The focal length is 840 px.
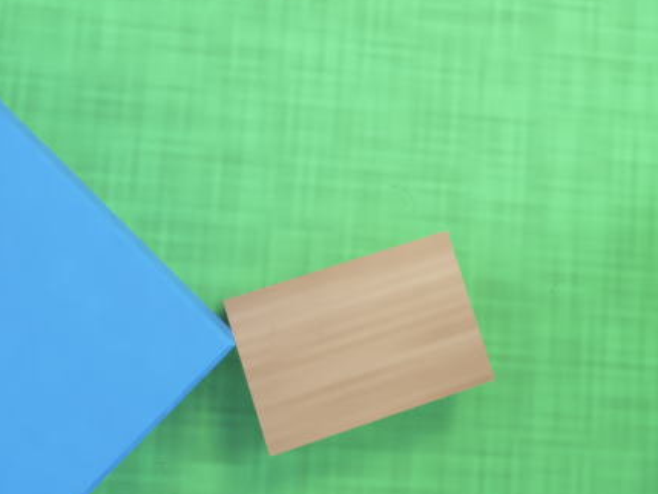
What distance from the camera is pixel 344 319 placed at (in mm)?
175

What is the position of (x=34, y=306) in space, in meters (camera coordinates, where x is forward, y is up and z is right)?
(0.130, -0.009, -0.046)

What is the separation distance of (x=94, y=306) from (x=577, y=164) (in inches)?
5.05

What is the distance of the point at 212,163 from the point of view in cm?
19.7

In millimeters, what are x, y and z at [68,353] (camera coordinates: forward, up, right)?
(131, -16, -40)

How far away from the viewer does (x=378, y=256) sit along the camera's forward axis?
0.581 feet

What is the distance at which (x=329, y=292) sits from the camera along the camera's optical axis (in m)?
0.17

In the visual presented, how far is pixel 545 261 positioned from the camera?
0.21 meters

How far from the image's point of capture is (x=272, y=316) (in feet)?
0.57

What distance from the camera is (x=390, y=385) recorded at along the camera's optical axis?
176 mm

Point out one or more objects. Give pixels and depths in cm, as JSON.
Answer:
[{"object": "block", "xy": [358, 342], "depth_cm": 17.5}]

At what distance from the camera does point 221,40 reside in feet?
0.65
